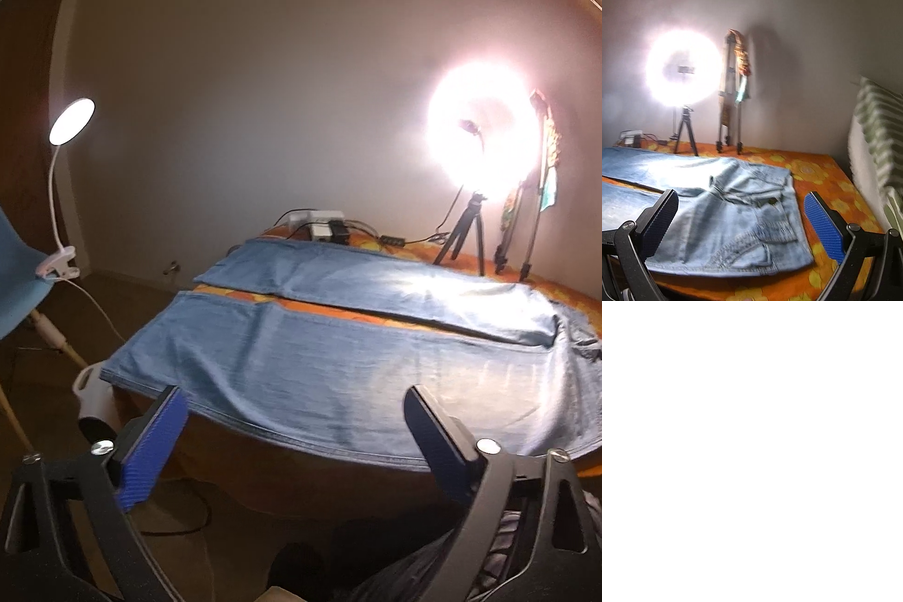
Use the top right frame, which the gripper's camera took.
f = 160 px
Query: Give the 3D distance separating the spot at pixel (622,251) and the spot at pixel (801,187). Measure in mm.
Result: The straight-line distance between the spot at pixel (622,251) and the spot at pixel (801,187) is 511mm.
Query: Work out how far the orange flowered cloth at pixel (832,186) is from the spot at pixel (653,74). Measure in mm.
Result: The orange flowered cloth at pixel (832,186) and the spot at pixel (653,74) are 778mm apart.
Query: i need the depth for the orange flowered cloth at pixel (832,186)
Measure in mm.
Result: The camera sees the orange flowered cloth at pixel (832,186) at a depth of 510mm.
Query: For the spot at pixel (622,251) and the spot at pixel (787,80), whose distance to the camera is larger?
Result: Of the pair the spot at pixel (622,251) and the spot at pixel (787,80), the one farther out is the spot at pixel (787,80).
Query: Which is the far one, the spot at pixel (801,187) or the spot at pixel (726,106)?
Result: Of the spot at pixel (801,187) and the spot at pixel (726,106), the camera is farther from the spot at pixel (726,106).
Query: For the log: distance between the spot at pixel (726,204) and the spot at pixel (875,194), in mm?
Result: The actual distance between the spot at pixel (726,204) and the spot at pixel (875,194) is close to 509mm.
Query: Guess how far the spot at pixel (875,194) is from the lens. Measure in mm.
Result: The spot at pixel (875,194) is at a depth of 443mm.
